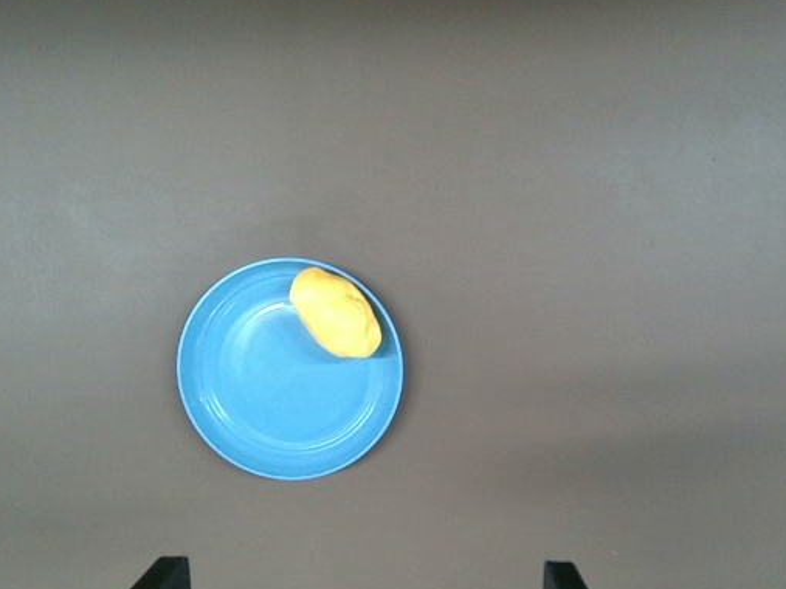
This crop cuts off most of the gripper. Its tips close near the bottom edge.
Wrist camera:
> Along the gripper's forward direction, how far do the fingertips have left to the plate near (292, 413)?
about 0.383 metres
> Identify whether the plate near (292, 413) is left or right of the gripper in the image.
left
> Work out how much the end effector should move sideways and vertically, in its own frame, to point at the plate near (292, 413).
0.095 metres to the left, then 0.038 metres down
